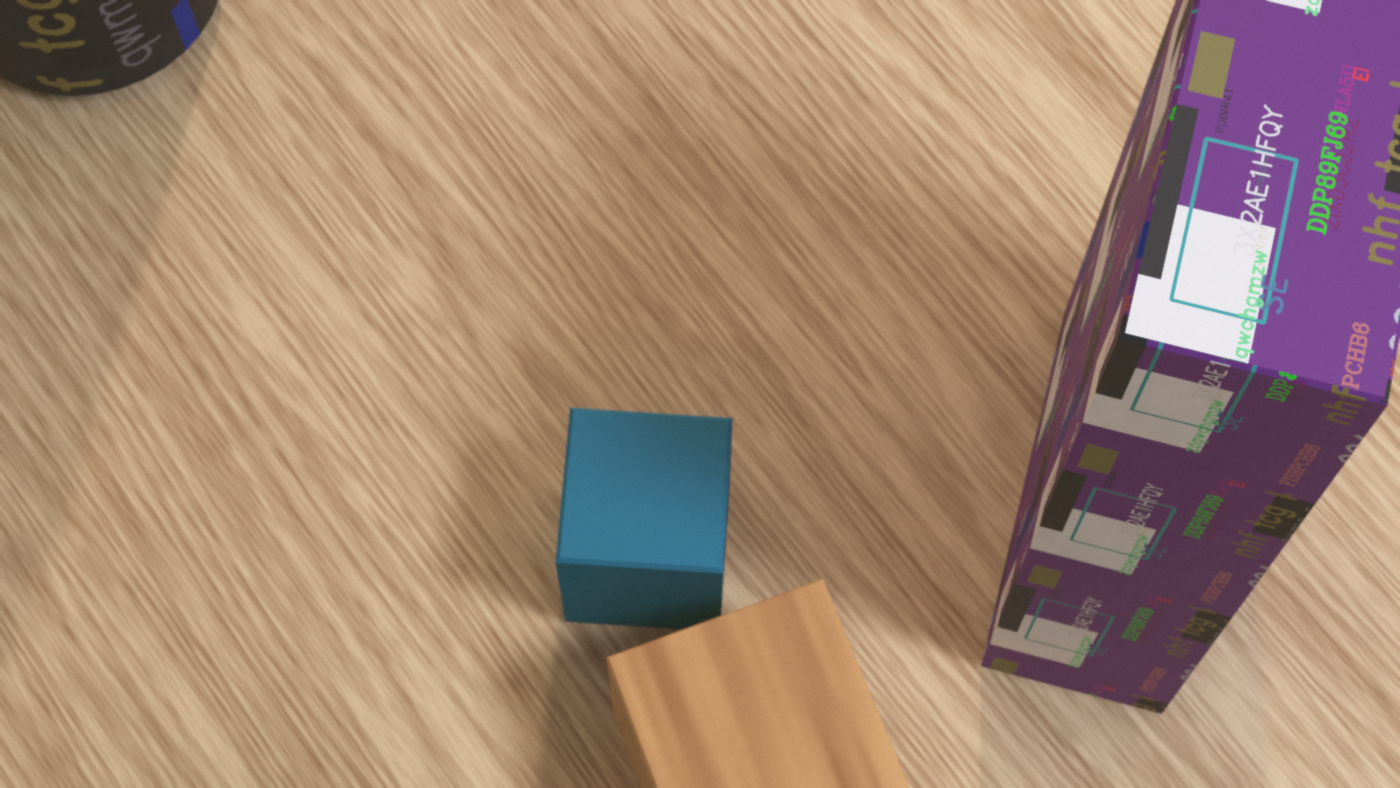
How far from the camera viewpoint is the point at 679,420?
49.0cm

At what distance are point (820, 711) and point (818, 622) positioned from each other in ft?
0.059

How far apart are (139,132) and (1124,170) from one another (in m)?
0.244

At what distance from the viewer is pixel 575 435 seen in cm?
48.9

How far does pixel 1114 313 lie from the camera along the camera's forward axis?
0.371 metres

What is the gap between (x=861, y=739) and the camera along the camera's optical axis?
46.3cm

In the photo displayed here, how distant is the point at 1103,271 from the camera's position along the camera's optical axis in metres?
0.431

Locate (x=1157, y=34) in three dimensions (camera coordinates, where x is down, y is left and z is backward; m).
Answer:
(-0.087, -0.111, -0.575)

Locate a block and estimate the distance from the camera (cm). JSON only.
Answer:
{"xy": [643, 518], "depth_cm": 48.2}

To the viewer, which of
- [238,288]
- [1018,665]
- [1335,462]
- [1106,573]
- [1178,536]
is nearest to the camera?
[1335,462]

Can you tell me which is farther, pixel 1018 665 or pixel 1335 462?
pixel 1018 665

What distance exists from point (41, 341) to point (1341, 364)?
314 mm

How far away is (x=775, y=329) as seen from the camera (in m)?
0.546

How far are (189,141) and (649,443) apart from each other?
0.496ft

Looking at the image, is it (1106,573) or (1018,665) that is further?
(1018,665)

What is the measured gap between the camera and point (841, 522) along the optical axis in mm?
528

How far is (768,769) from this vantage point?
0.460m

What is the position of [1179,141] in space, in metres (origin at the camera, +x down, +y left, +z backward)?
(-0.038, -0.073, -0.360)
